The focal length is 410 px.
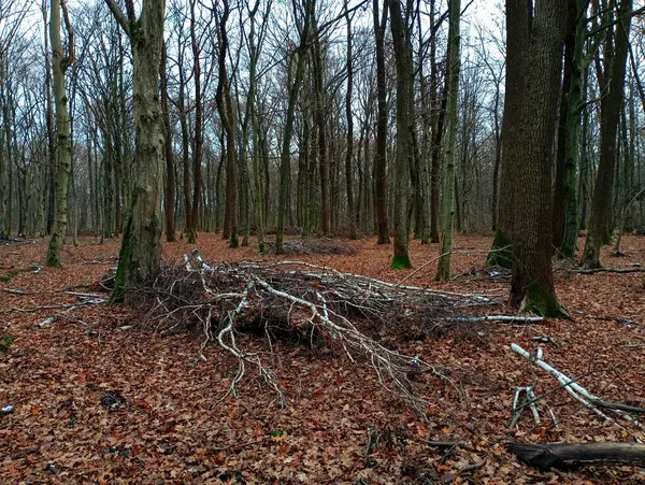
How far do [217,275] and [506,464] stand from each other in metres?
4.59

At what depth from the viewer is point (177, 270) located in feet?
21.6

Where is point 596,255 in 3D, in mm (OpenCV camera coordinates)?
(5958, 281, 8945)

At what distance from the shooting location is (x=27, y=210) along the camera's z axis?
994 inches

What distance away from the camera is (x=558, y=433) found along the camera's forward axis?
321cm

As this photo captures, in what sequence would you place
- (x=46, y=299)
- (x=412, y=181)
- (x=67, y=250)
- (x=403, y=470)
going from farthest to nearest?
(x=412, y=181)
(x=67, y=250)
(x=46, y=299)
(x=403, y=470)

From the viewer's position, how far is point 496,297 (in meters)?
6.37

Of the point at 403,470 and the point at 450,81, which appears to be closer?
the point at 403,470

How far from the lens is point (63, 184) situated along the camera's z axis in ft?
36.0

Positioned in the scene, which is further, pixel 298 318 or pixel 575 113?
pixel 575 113

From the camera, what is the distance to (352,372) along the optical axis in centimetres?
445

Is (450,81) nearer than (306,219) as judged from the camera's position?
Yes

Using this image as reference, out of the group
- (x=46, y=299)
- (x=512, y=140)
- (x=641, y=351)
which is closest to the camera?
(x=641, y=351)

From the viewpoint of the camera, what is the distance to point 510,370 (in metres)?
4.30

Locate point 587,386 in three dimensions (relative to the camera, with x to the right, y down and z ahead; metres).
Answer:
(2.52, 1.37, 3.91)

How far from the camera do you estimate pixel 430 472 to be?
283 cm

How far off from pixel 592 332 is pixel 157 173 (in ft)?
21.9

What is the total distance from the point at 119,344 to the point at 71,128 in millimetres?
23221

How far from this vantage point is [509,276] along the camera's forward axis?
7.91 meters

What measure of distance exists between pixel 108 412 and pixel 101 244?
1816 centimetres

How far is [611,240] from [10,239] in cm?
2801

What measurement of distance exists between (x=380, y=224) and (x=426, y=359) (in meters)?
12.8

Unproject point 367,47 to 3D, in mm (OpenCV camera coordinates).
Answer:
(2030, -8852, 18688)
